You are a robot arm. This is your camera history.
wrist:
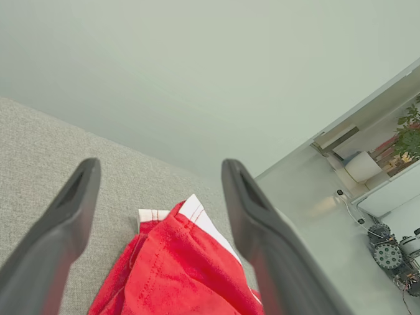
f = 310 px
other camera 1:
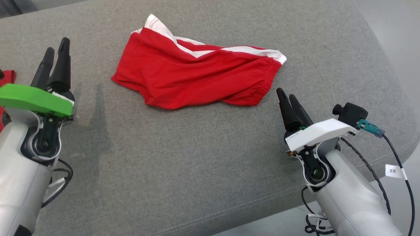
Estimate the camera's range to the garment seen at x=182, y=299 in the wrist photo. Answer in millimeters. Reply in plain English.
Close to 202 mm.
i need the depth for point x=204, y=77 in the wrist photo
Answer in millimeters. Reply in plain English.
611 mm from the camera.
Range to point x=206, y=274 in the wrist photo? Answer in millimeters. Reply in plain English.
I'd say 229 mm.
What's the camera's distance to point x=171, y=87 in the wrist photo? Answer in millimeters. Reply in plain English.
About 598 mm from the camera.
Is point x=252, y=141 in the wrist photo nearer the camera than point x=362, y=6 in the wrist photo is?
no
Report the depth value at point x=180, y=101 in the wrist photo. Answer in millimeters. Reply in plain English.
The depth is 633 mm.
